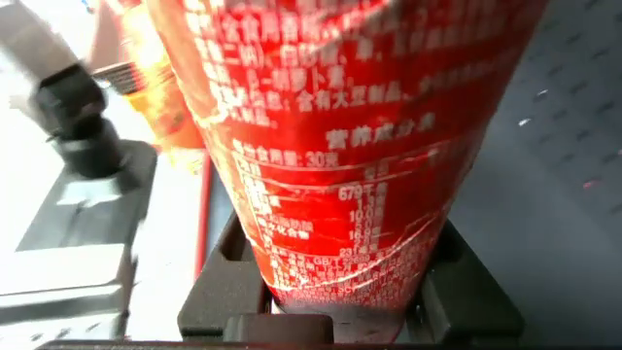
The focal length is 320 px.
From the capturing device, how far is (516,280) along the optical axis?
0.737 ft

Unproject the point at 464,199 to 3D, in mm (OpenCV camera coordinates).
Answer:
(135, 22, 275)

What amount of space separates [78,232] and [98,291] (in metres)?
0.10

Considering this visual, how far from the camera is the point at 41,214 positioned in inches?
17.18

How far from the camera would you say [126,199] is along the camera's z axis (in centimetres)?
45.4

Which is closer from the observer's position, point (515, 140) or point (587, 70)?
point (587, 70)

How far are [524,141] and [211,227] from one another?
11.88 inches

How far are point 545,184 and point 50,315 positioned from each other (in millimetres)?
516

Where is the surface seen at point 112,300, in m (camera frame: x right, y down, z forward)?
(-0.221, 0.143, 0.354)

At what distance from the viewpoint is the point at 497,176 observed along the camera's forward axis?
0.942 ft

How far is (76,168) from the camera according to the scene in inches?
17.83

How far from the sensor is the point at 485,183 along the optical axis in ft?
0.93

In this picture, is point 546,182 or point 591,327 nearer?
point 591,327

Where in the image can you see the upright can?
[351,146]

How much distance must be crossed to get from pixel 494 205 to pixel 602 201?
0.07 metres

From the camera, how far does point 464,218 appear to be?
0.860ft

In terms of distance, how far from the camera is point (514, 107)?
1.019 ft

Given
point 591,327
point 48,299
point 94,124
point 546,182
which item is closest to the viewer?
point 591,327
